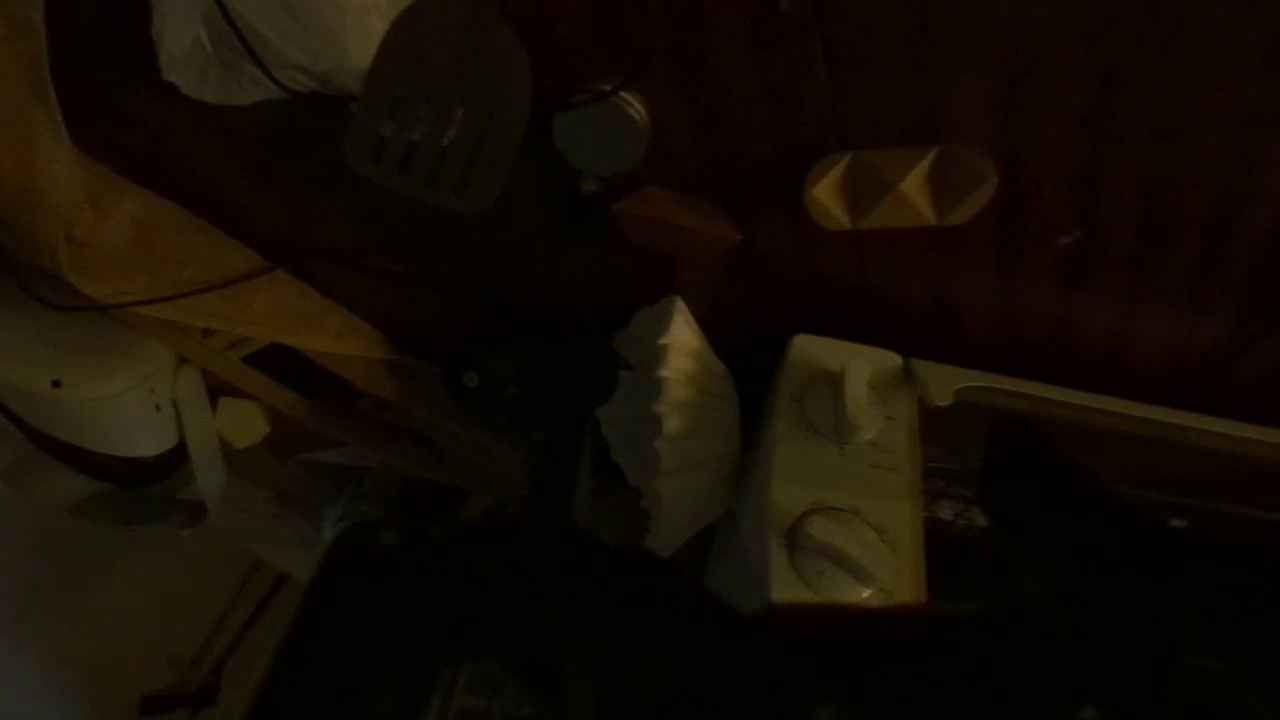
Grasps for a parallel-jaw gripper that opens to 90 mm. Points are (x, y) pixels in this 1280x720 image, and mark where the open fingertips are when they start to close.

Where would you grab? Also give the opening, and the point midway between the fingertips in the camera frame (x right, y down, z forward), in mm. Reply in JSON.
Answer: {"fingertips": [[801, 206], [1013, 159]], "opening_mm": 87, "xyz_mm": [109, -76, 314]}

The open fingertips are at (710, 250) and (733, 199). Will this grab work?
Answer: Yes

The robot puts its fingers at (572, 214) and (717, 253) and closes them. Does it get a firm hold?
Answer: No

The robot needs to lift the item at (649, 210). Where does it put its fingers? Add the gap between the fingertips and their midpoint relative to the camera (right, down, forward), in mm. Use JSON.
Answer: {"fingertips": [[599, 197], [750, 234]], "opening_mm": 74, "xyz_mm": [14, -70, 350]}

